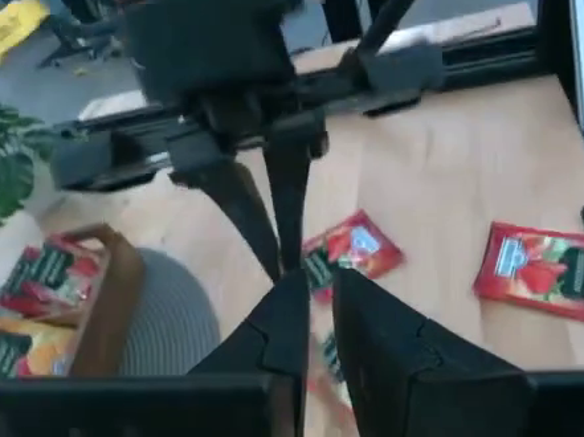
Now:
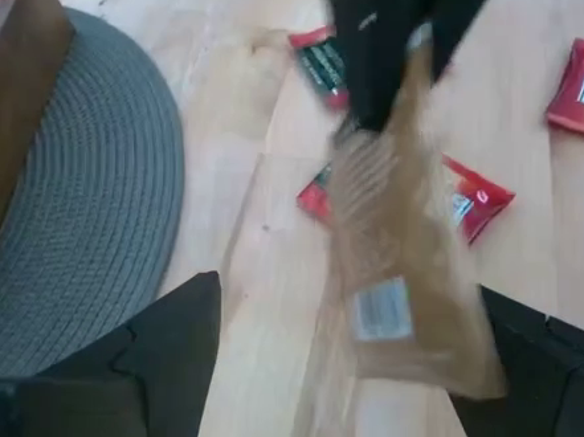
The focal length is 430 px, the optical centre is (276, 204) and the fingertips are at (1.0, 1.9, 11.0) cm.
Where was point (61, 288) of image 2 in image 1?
out of view
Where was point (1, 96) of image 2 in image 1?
[102, 328]
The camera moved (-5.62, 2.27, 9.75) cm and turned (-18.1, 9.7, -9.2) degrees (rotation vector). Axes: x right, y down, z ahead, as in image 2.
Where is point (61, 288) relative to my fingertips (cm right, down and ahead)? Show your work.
Match in image 1: out of view, so can't triangulate
Depth ~ 19.5 cm
Right of the camera = (x - centre x) * depth / focal length = (61 - 276) * 19.5 / 430 = -9.8 cm
Down from the camera = (y - centre y) * depth / focal length = (288 - 204) * 19.5 / 430 = 3.8 cm
Offset = (right, down, depth) - fingertips = (-9.8, 3.8, 19.5) - (1.0, 1.9, 11.0) = (-10.8, 1.9, 8.5) cm
Would closing now pinch that exact spot? no
